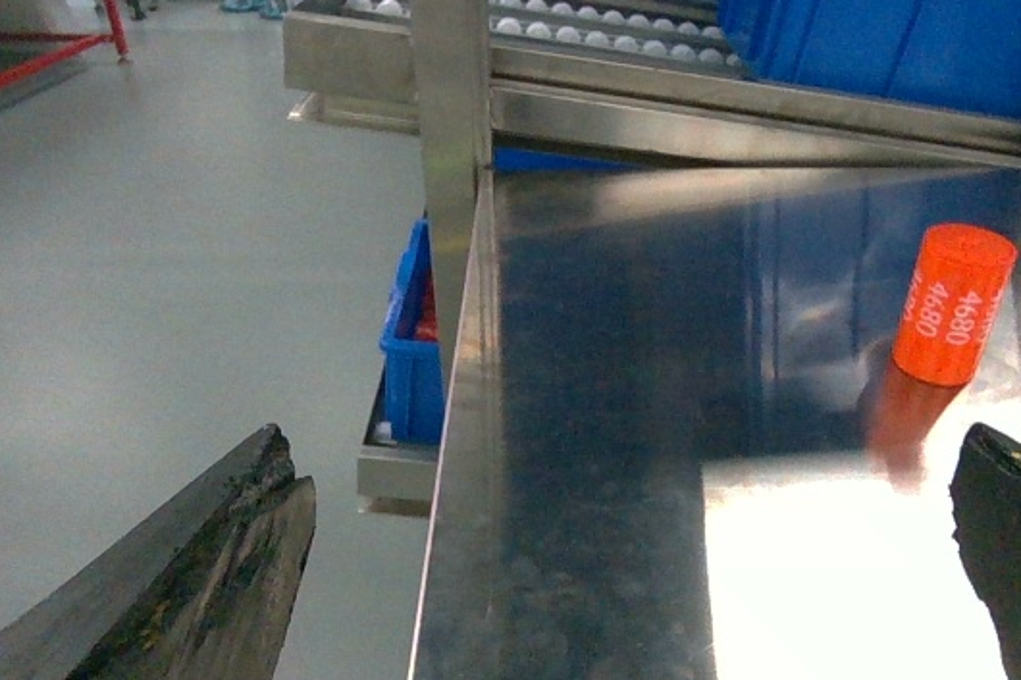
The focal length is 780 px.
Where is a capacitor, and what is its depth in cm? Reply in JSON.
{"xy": [950, 305], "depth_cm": 42.7}
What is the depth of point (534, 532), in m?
0.35
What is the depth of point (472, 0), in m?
0.65
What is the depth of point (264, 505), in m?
0.09
